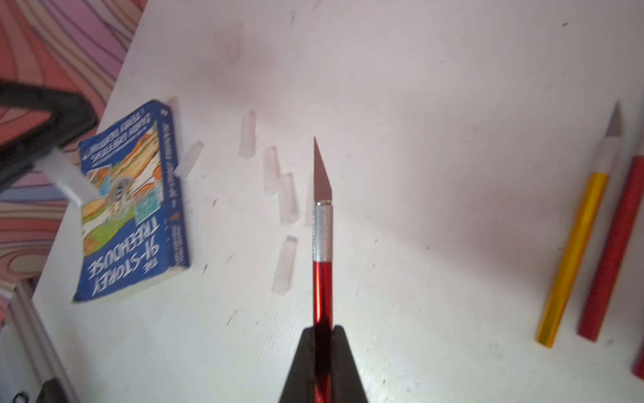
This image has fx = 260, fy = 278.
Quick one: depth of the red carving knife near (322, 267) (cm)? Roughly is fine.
10 centimeters
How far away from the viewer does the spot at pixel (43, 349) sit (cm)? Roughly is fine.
38 centimeters
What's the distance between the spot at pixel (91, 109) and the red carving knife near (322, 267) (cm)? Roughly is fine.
16 centimeters
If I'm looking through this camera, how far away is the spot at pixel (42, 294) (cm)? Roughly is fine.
41 centimeters
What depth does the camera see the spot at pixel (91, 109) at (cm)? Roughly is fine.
14 centimeters
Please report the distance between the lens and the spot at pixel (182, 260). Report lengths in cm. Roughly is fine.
27 centimeters
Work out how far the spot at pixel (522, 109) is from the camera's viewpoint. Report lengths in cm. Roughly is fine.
16 centimeters
